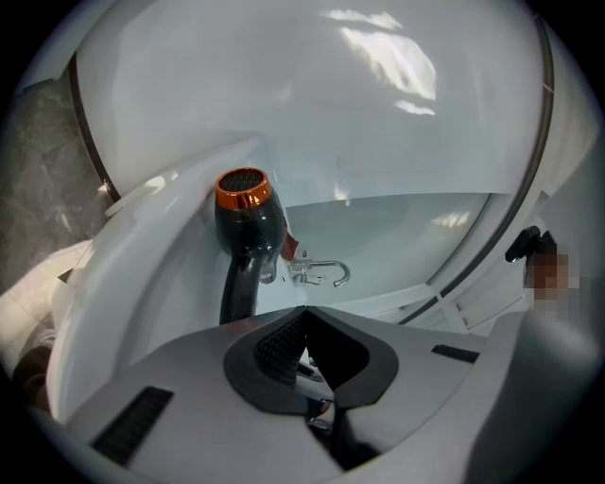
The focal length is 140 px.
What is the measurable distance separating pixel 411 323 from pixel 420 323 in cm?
28.3

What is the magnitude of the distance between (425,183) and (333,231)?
1.800 ft

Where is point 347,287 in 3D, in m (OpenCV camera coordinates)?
(0.473, 0.551, 1.510)

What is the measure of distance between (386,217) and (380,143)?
0.550 meters

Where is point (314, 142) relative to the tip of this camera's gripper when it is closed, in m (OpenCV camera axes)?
(0.020, -0.343, 0.271)

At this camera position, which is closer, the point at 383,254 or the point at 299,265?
the point at 299,265

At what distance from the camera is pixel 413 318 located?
2551mm

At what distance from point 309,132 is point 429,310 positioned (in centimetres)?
341.6

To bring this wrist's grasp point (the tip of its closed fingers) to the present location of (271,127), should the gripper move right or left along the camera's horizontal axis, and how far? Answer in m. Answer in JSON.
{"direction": "left", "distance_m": 0.102}

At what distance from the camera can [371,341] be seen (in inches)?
2.35

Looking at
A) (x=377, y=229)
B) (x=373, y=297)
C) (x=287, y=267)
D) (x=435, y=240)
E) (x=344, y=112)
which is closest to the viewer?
(x=344, y=112)

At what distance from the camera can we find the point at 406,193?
20.37 inches

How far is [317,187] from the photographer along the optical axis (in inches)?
18.96

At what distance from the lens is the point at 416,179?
474 mm

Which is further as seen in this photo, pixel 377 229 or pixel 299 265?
pixel 377 229

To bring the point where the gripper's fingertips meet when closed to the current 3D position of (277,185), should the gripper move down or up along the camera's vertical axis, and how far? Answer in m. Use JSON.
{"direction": "up", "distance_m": 0.232}

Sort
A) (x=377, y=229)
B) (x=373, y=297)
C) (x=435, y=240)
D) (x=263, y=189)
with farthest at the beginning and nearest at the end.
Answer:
(x=373, y=297)
(x=435, y=240)
(x=377, y=229)
(x=263, y=189)

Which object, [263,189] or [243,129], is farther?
[243,129]

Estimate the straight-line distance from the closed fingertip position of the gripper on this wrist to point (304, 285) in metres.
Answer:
0.658

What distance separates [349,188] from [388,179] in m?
0.164

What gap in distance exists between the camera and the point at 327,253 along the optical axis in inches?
40.03

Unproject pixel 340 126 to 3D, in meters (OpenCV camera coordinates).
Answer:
(0.106, -0.333, 0.351)

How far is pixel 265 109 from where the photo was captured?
0.303 metres

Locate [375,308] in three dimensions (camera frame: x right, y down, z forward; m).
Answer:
(1.021, 1.014, 1.818)

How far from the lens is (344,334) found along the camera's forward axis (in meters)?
0.069

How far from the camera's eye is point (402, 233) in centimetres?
95.3

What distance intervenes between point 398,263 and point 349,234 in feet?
2.618
